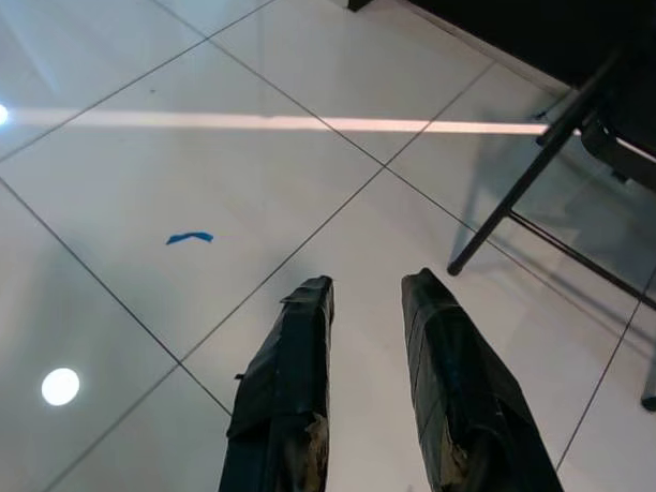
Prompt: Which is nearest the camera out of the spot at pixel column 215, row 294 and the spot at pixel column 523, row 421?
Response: the spot at pixel column 523, row 421

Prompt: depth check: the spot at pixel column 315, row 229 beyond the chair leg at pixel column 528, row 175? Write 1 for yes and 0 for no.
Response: 1

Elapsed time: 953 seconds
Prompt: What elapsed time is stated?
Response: 953 seconds

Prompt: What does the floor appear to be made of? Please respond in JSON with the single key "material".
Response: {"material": "glossy tile"}

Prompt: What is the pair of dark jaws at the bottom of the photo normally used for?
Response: They are normally used for gripping and holding objects.

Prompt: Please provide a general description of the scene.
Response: The photo looks down at a glossy, pale floor divided by thin dark lines, with bright lights reflected in it. Two dark gripper jaws extend from the bottom edge, and a small blue strip lies on the floor to the left. Dark furniture with slender legs is partly visible on the right.

